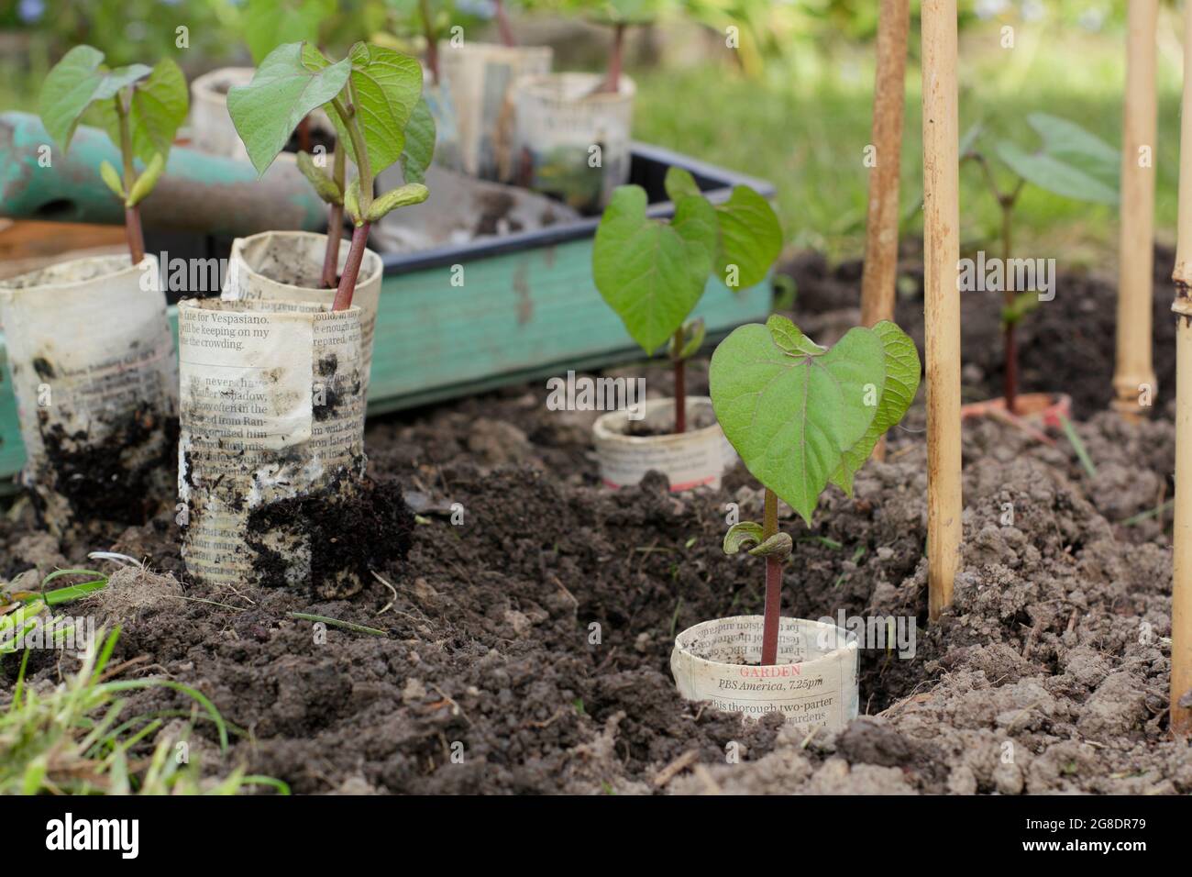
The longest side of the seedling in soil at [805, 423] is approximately 106 mm.
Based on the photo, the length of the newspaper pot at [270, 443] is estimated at 94 mm.
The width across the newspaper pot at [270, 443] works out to 61 mm.
